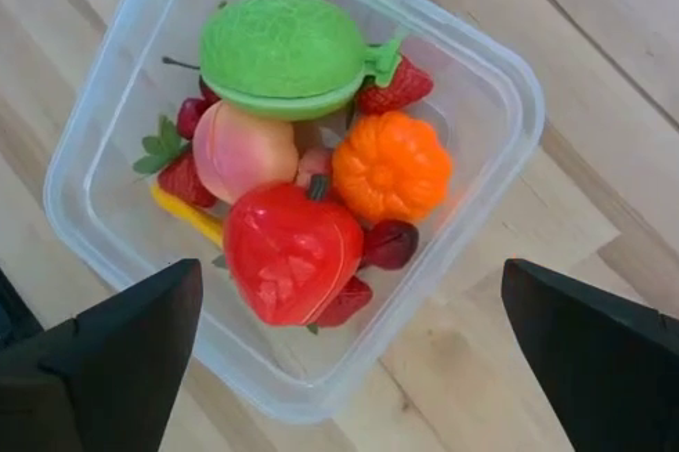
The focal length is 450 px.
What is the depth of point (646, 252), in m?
0.199
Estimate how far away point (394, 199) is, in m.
0.191
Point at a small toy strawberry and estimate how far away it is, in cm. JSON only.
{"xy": [166, 159], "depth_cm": 23.9}
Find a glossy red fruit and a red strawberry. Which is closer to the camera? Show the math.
Glossy red fruit: at (194, 105), depth ≈ 23.4 cm
Red strawberry: at (410, 87), depth ≈ 19.7 cm
Comparison: 19.7 < 23.4
Answer: red strawberry
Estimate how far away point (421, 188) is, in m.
0.188
